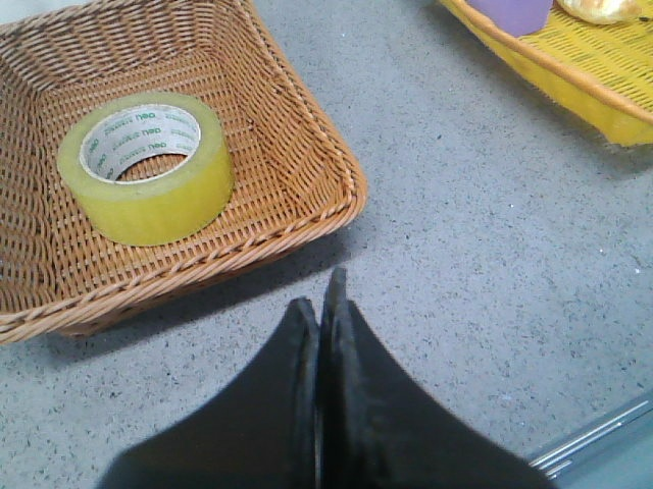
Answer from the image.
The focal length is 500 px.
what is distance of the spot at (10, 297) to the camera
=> 29.1 cm
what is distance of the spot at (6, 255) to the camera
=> 31.4 cm
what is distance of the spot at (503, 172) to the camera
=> 40.6 cm
